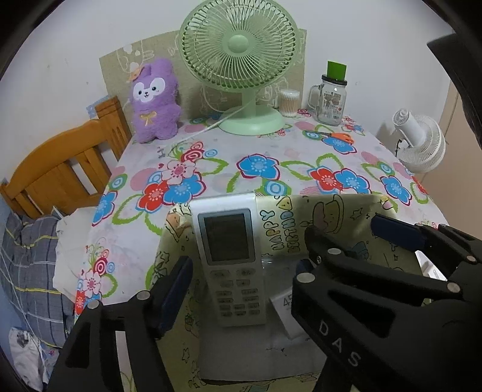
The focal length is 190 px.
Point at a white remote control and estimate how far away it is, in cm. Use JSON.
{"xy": [225, 222], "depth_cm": 12.1}
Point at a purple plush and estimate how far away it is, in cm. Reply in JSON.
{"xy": [154, 89], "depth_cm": 33.6}
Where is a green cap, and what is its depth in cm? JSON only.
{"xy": [337, 71], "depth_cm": 32.5}
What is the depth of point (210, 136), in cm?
40.8
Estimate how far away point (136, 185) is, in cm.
30.9
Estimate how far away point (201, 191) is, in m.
0.287
